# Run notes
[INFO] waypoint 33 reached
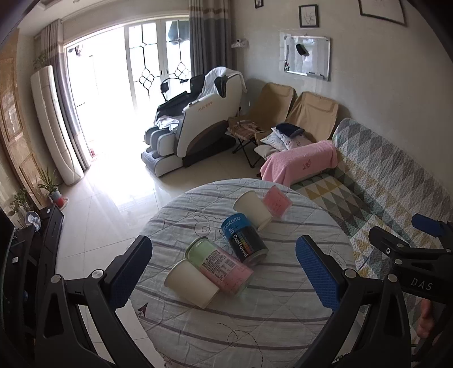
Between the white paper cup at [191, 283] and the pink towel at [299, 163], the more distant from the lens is the pink towel.
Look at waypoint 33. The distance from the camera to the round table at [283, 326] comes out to 241 millimeters.
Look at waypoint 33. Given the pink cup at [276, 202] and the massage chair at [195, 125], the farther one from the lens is the massage chair.
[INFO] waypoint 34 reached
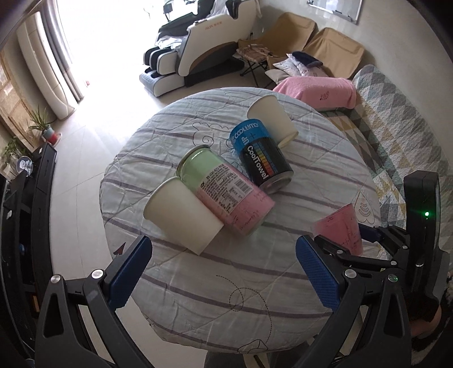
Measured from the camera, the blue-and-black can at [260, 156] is 245 millimeters away.
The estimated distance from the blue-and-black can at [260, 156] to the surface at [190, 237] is 146 millimeters.
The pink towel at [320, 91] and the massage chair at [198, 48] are 1141 millimeters apart.
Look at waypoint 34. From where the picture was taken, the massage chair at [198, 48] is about 1208 millimeters away.
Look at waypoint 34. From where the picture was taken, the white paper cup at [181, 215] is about 199 millimeters away.
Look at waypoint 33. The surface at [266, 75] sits 1856 millimeters from the camera.
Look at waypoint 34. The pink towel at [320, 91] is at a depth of 747 millimeters.
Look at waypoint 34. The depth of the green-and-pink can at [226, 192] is 209 millimeters.
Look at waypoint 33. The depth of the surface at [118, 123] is 2417 millimeters.
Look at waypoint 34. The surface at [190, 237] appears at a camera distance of 195 millimeters.
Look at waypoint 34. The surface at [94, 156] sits 1199 millimeters from the camera.
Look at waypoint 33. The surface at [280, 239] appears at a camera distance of 409 millimeters.
